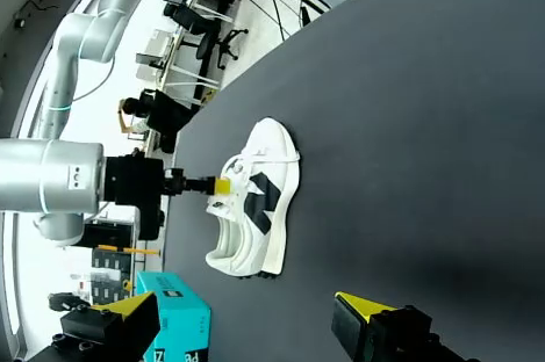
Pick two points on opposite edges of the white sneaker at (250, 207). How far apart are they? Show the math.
Real size ≈ 27.6 cm
Opposite edges: (237, 275), (268, 119)
Apparent size = √((268 - 237)² + (275 - 119)²) = 159 px
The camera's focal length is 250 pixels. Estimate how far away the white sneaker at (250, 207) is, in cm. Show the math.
Distance = focal length · real size / apparent size = 250 · 27.6 / 159 = 43.4 cm
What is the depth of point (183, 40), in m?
3.153
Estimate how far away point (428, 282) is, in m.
0.203
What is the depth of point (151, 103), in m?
2.188
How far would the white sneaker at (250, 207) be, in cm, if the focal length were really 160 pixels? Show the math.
Distance = focal length · real size / apparent size = 160 · 27.6 / 159 = 27.8 cm
